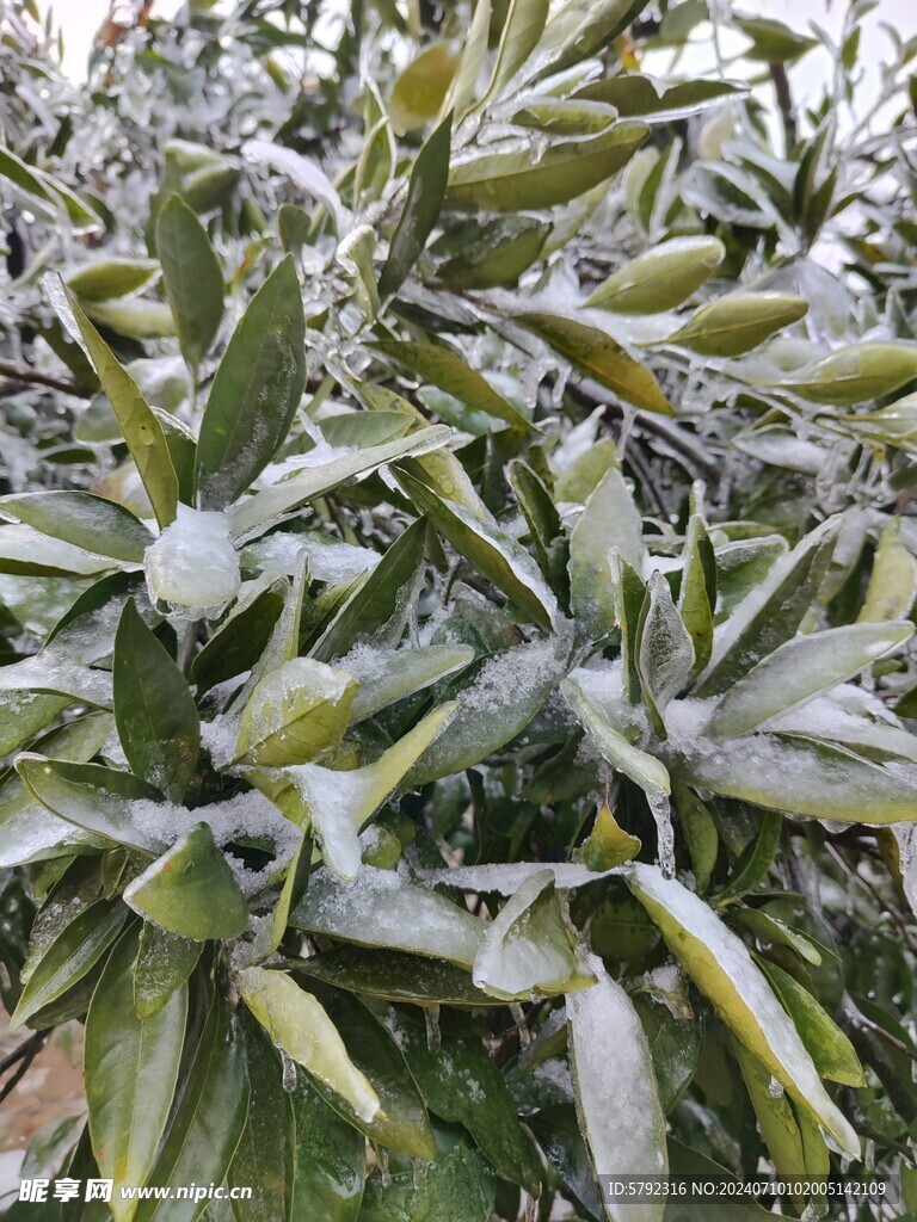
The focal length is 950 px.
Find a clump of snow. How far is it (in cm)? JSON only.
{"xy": [194, 566], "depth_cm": 28.0}
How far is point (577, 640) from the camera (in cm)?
36.7
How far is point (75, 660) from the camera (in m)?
0.314
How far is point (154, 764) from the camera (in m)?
0.291
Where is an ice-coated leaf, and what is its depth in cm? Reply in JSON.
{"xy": [739, 993], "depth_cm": 27.2}
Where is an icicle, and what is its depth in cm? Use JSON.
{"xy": [664, 832], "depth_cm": 30.9}
